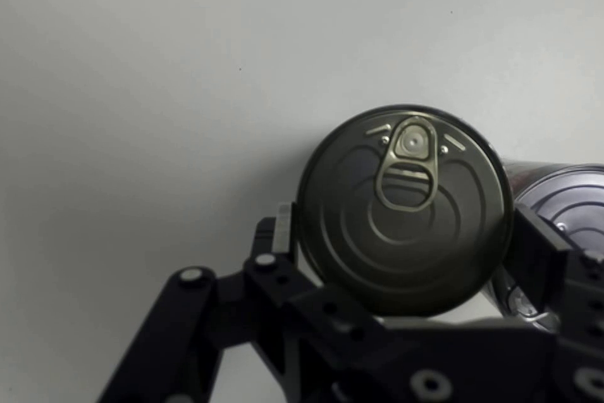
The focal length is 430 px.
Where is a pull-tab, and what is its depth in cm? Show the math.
Position in the image: (410, 155)
Endpoints: (406, 119), (406, 211)
Size in pixels = 211 - 119 = 92 px
True size ≈ 3.1 cm
Depth = focal length · true size / size in pixels = 430 · 3.1 / 92 = 14.5 cm
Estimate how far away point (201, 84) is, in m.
0.270
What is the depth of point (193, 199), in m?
0.275
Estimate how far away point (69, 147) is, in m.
0.278
